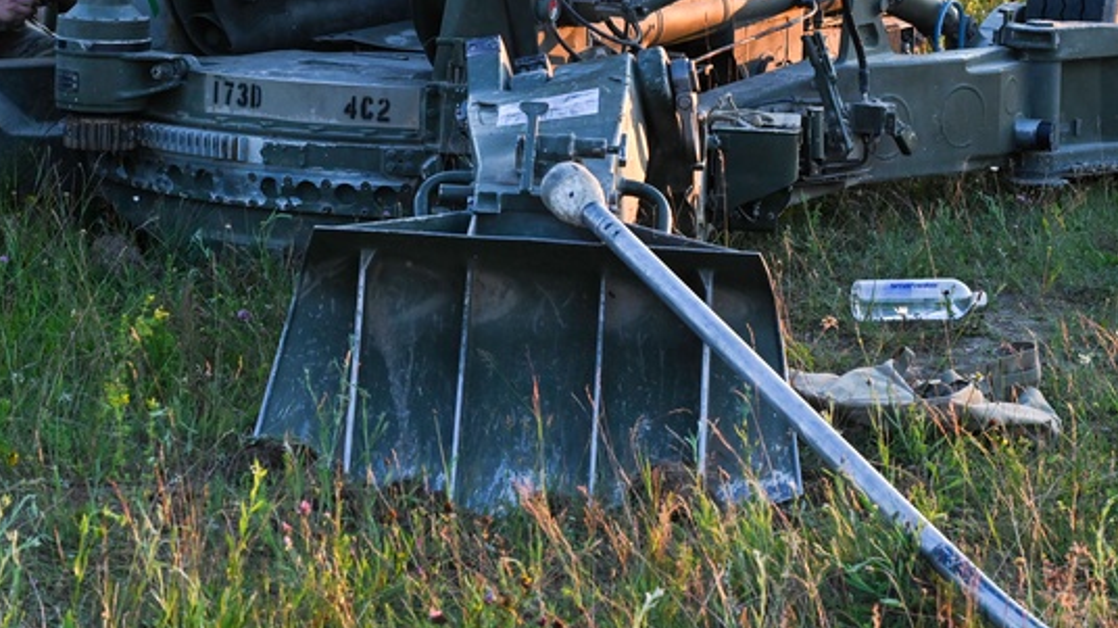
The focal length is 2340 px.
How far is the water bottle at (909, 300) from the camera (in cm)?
644.1
